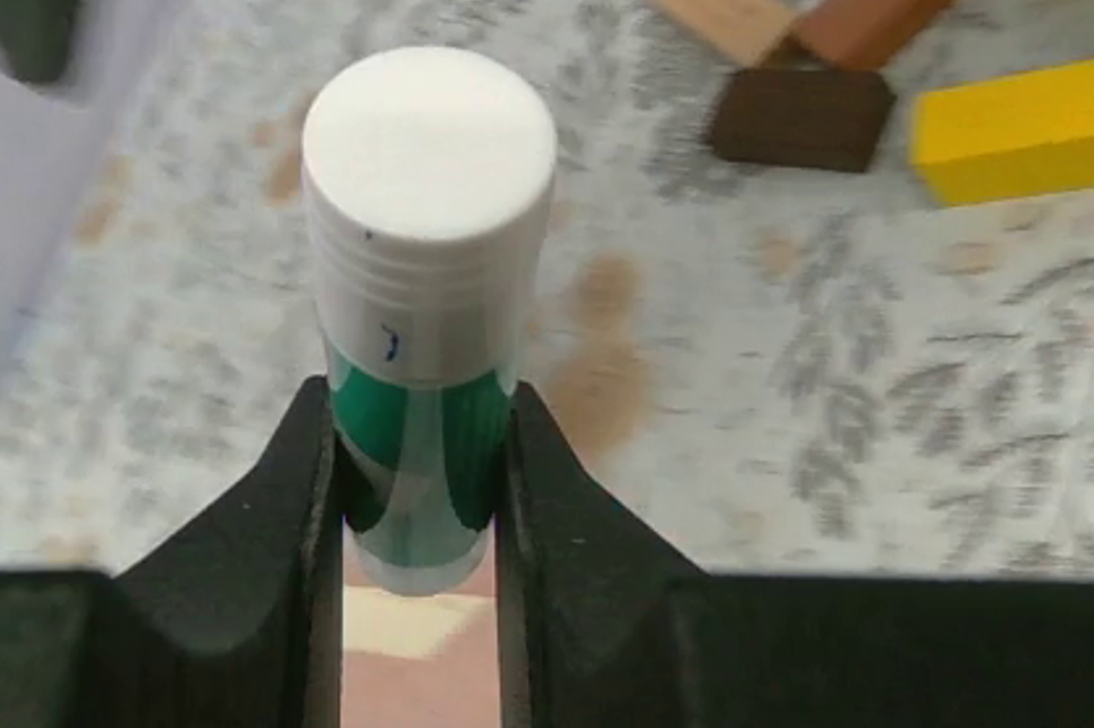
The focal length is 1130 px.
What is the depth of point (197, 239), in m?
0.63
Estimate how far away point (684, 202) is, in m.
0.40
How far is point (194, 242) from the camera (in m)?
0.63
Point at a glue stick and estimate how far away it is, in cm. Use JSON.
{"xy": [433, 140], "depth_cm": 8.7}
